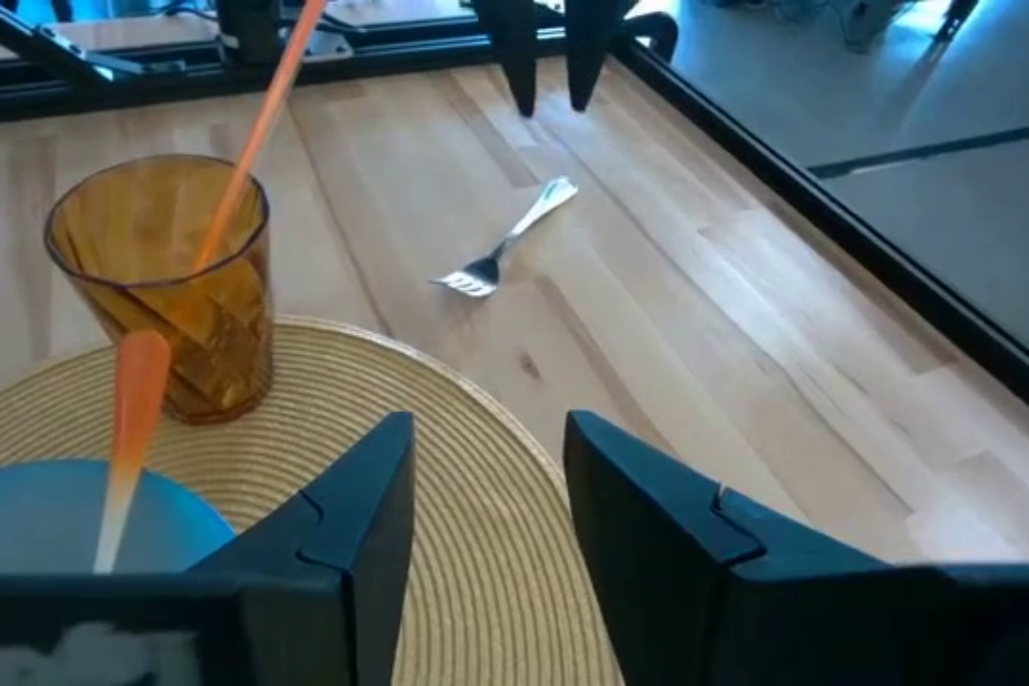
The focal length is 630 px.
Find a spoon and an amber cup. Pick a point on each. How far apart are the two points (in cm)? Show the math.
Spoon: at (145, 353), depth ≈ 21.8 cm
Amber cup: at (128, 221), depth ≈ 28.4 cm
Gap across the image ≈ 7.1 cm
Depth gap = 28.4 - 21.8 = 6.6 cm
Straight-line distance = √(gap across the image² + depth gap²) = √(7.1² + 6.6²) = 9.7 cm
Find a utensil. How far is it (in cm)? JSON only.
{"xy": [475, 282], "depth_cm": 40.8}
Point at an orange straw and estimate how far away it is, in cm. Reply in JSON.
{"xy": [298, 44], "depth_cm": 25.9}
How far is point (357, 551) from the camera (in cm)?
6.1
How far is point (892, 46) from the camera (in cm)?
276.1
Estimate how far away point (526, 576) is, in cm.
28.1
